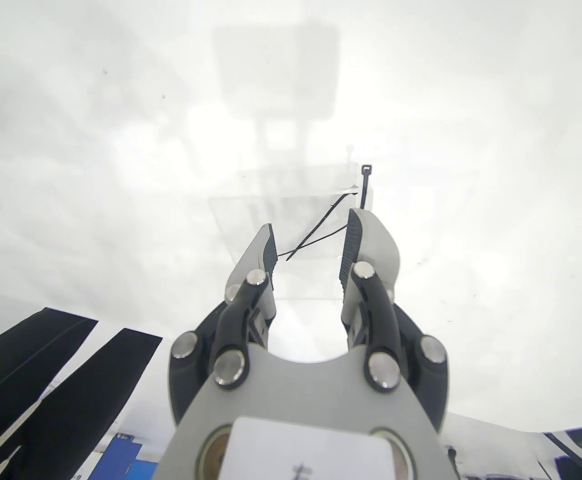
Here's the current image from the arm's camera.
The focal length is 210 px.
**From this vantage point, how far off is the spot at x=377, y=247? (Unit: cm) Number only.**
8.4

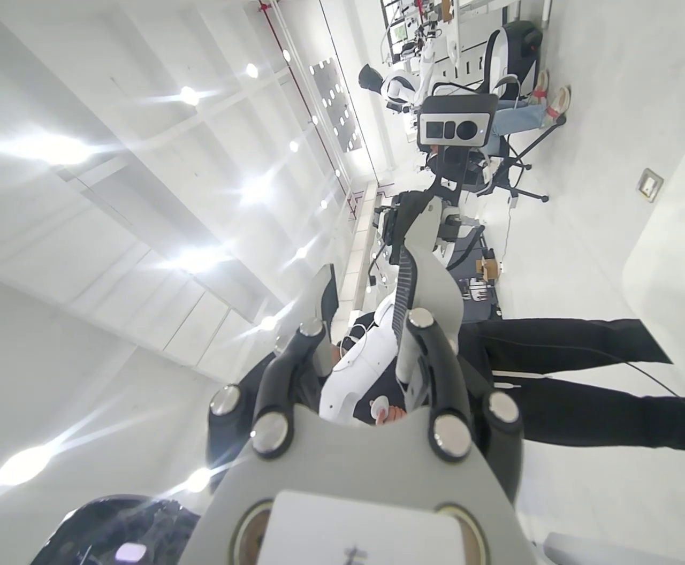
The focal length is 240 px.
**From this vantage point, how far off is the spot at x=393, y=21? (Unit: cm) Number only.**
496.2

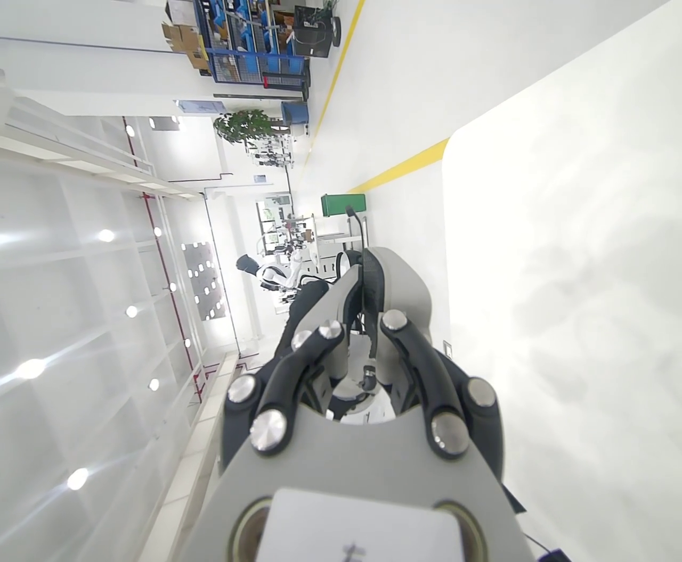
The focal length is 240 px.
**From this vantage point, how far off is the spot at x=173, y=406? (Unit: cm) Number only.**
563.0

